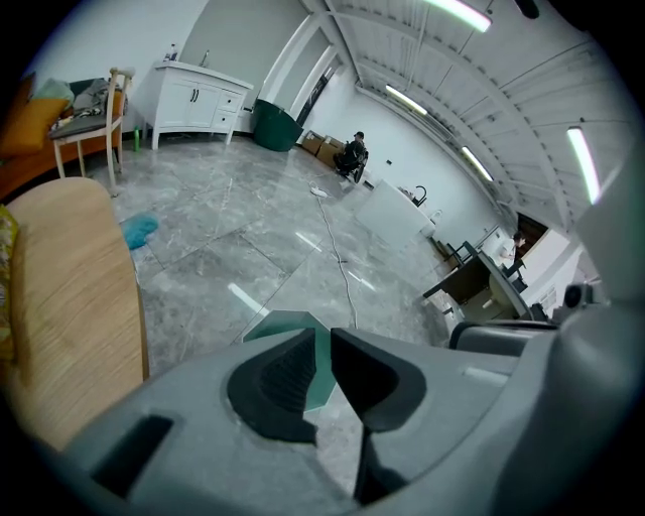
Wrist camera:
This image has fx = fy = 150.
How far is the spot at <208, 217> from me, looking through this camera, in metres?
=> The camera sees the spot at <208, 217> at a depth of 0.73 m.
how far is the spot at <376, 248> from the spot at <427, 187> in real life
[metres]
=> The segment joining the spot at <427, 187> and the spot at <376, 248> has a length of 4.31 m.
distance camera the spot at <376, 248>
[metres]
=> In camera coordinates, the spot at <376, 248> has a depth of 1.58 m.
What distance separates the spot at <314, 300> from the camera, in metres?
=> The range from the camera to the spot at <314, 300> is 0.75 m.
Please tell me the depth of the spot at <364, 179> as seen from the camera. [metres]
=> The spot at <364, 179> appears at a camera distance of 4.67 m.
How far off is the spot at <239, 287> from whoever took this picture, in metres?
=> Along the camera's viewing axis, the spot at <239, 287> is 0.59 m out.
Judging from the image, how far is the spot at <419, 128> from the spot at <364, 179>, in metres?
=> The Euclidean distance from the spot at <419, 128> to the spot at <364, 179> measures 2.38 m.
